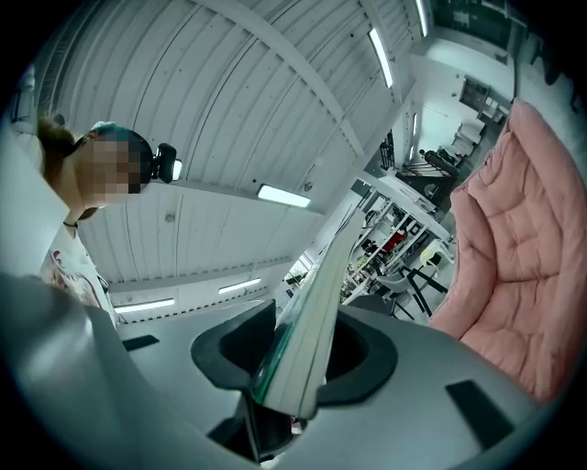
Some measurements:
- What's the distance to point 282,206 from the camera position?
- 2.79m
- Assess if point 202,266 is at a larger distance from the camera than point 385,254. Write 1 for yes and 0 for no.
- 0
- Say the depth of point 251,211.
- 2.40m
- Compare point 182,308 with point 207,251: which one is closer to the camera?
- point 207,251
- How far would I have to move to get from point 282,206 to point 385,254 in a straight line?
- 2.57m
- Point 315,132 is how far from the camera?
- 2.07m
